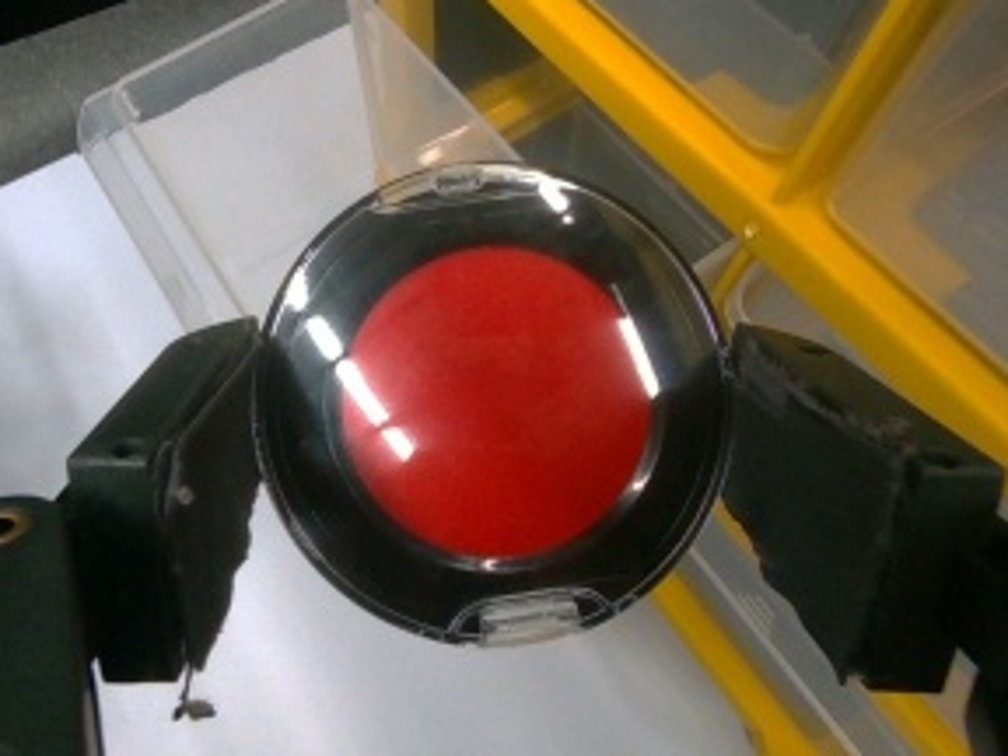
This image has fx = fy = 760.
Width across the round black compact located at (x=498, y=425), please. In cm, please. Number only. 5.2
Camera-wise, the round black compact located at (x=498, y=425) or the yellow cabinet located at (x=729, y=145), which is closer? round black compact
